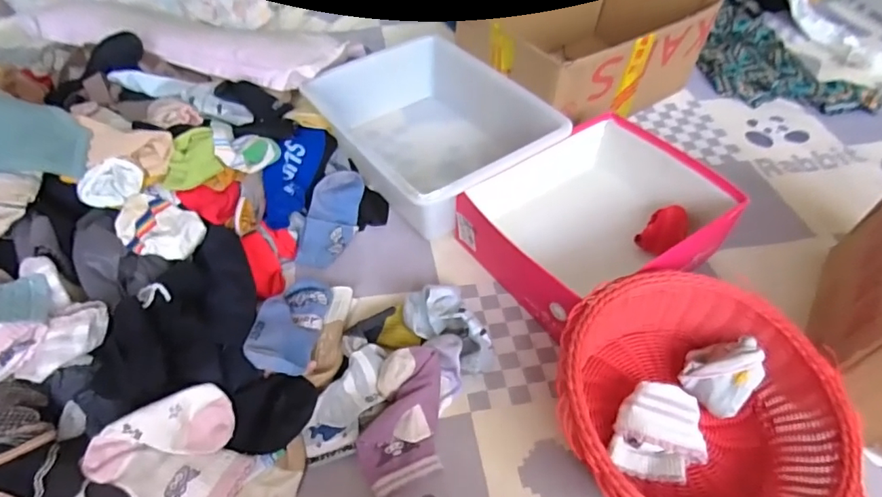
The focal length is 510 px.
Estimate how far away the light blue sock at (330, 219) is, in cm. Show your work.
Edge pixels: (348, 170), (316, 269)
True size ≈ 15.1 cm
Apparent size = √((348 - 316)² + (269 - 170)²) = 104 px
Depth = focal length × true size / apparent size = 510 × 15.1 / 104 = 74.0 cm
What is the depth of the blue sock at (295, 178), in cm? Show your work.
Edge pixels: (317, 129), (270, 228)
True size ≈ 15.7 cm
Apparent size = √((317 - 270)² + (228 - 129)²) = 110 px
Depth = focal length × true size / apparent size = 510 × 15.7 / 110 = 72.8 cm
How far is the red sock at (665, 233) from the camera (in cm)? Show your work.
Edge pixels: (637, 245), (687, 212)
True size ≈ 8.6 cm
Apparent size = √((687 - 637)² + (245 - 212)²) = 60 px
Depth = focal length × true size / apparent size = 510 × 8.6 / 60 = 73.1 cm
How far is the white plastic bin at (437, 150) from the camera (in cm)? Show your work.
Edge pixels: (324, 72), (453, 229)
True size ≈ 32.4 cm
Apparent size = √((453 - 324)² + (229 - 72)²) = 203 px
Depth = focal length × true size / apparent size = 510 × 32.4 / 203 = 81.4 cm
